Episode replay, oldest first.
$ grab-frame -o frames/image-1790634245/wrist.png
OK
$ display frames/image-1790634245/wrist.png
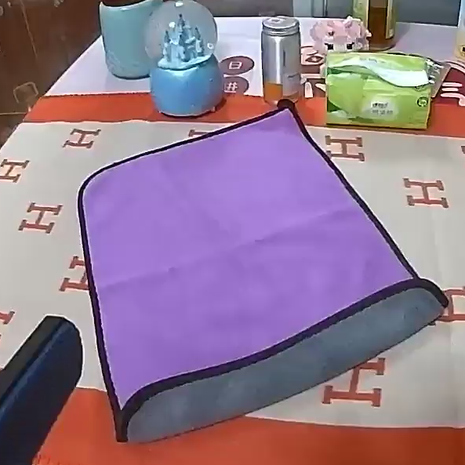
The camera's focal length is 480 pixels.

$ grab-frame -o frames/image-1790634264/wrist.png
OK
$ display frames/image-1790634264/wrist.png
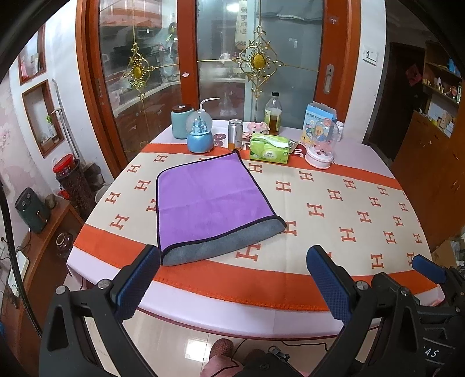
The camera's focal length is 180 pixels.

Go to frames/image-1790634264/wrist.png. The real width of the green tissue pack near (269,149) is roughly 5.2 inches.
